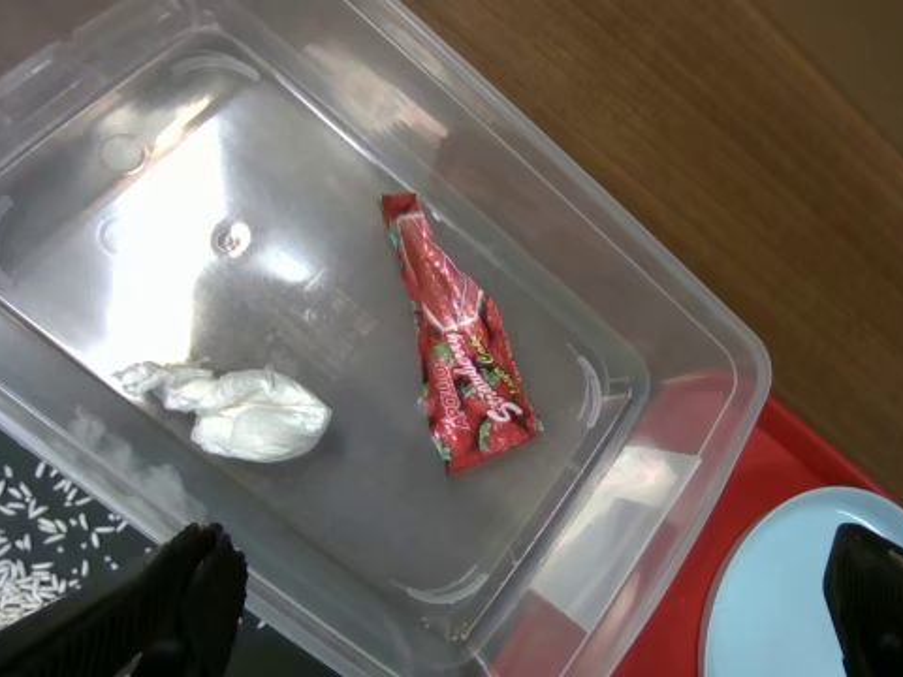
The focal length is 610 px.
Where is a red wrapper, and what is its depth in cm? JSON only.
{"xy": [482, 416], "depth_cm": 29.6}
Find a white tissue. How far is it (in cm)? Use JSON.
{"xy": [260, 416], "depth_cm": 24.7}
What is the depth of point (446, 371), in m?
0.291
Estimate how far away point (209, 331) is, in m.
0.275
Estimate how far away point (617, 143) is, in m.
0.369
